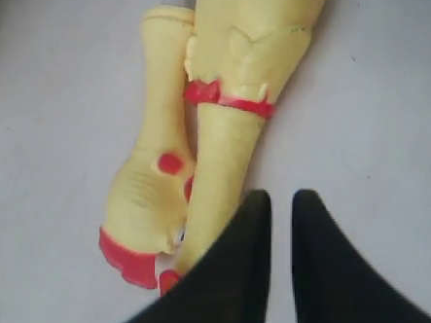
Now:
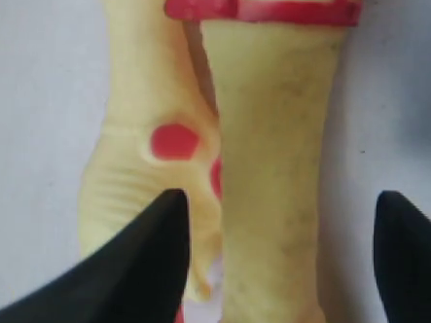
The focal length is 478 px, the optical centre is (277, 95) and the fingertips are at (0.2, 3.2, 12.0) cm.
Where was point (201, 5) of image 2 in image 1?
[202, 95]
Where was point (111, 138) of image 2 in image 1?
[137, 157]
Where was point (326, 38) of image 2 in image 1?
[254, 116]
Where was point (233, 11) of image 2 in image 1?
[216, 100]
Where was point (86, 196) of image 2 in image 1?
[118, 184]
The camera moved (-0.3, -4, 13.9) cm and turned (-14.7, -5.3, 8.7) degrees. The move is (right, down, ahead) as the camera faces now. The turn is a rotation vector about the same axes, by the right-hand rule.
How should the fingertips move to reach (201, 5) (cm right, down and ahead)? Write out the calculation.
In image 1: (202, 95)
Lens distortion: small
Without the rotation = (202, 95) rotated by (14.7, 5.3, -8.7) degrees = (237, -21)
Parallax in x = 237 - 201 = 36 px
Pixels from centre = 237 - 277 = -40 px
Depth = (focal length * move right - pixels from centre * move ahead) / parallax = (478 * (-0.3) - (-40) * 13.9) / 36 = (-143.4 - (-556)) / 36 = 412.6 / 36 = 11.5 cm
Right of the camera = (x - centre x) * depth / focal length = (201 - 277) * 11.5 / 478 = -1.8 cm
Down from the camera = (y - centre y) * depth / focal length = (5 - 95) * 11.5 / 478 = -2.2 cm
Offset = (right, down, depth) - fingertips = (-1.8, -2.2, 11.5) - (0.2, 3.2, 12.0) = (-2.0, -5.4, -0.5) cm
Between the fingers? no
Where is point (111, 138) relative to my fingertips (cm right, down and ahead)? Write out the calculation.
In image 1: (137, 157)
Lens distortion: small
Without the rotation = (137, 157) rotated by (14.7, 5.3, -8.7) degrees = (186, 51)
Parallax in y = 51 - 138 = -87 px
Pixels from centre = 51 - 95 = -44 px
Depth = (focal length * move down - pixels from centre * move ahead) / parallax = (478 * (-4) - (-44) * 13.9) / (-87) = (-1912 - (-611.6)) / (-87) = -1300.4 / (-87) = 14.9 cm
Right of the camera = (x - centre x) * depth / focal length = (111 - 277) * 14.9 / 478 = -5.2 cm
Down from the camera = (y - centre y) * depth / focal length = (138 - 95) * 14.9 / 478 = 1.3 cm
Offset = (right, down, depth) - fingertips = (-5.2, 1.3, 14.9) - (0.2, 3.2, 12.0) = (-5.4, -1.9, 2.9) cm
Between the fingers? no
